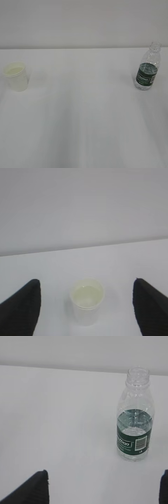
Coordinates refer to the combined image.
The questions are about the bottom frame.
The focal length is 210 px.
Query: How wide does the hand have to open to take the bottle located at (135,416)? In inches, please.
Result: Approximately 2.2 inches
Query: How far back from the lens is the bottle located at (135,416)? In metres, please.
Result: Approximately 0.316 metres
